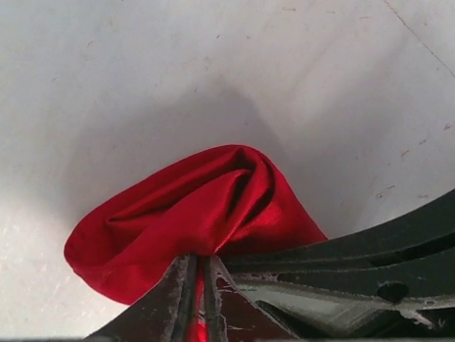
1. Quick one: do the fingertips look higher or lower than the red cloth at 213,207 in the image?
In the image, the fingertips appear lower than the red cloth at 213,207.
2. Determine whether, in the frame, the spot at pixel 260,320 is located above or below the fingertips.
In the frame, the spot at pixel 260,320 is below the fingertips.
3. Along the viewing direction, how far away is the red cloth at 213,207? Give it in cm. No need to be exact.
Its depth is about 14 centimetres.
